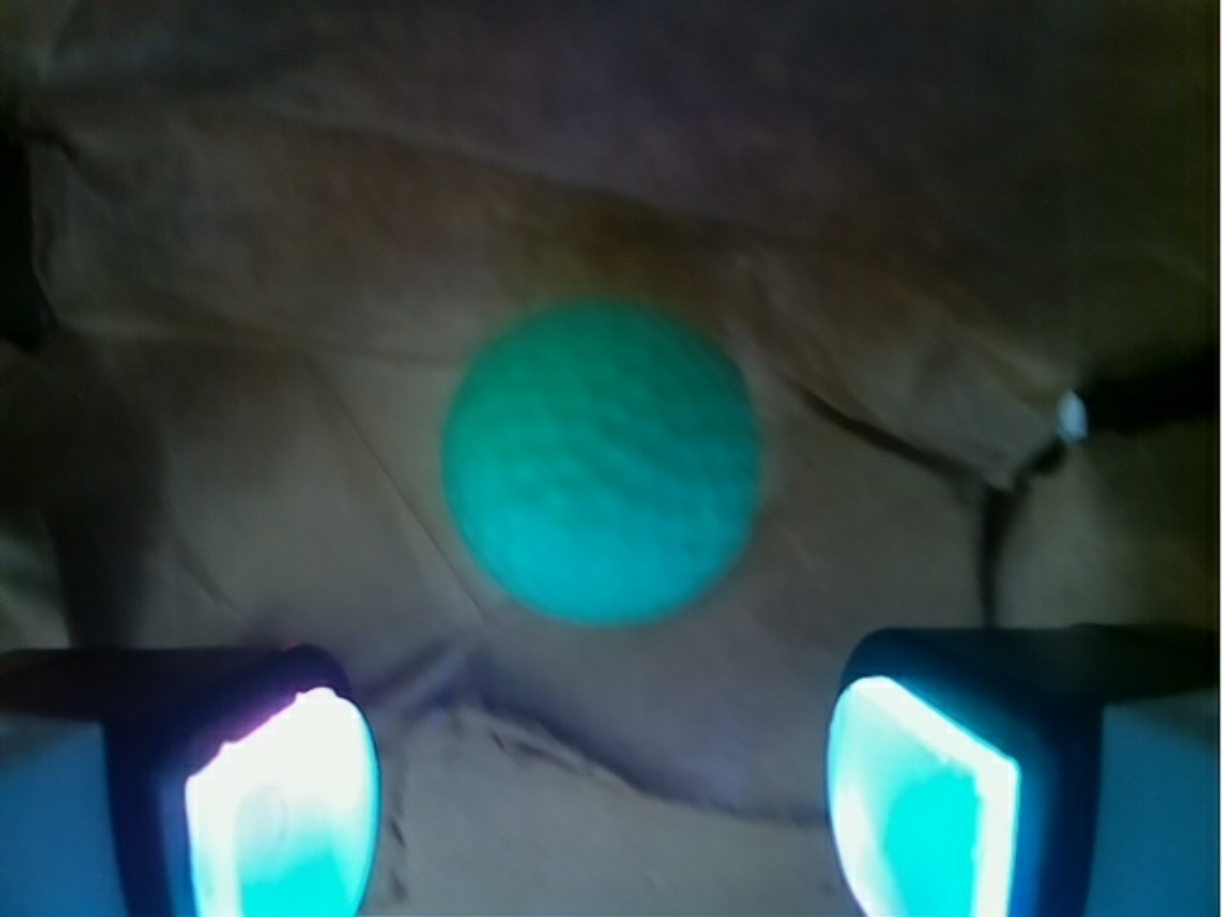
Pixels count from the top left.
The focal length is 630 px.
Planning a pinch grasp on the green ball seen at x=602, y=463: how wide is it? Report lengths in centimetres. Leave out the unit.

3.6

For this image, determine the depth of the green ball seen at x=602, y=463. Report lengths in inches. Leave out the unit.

2.6

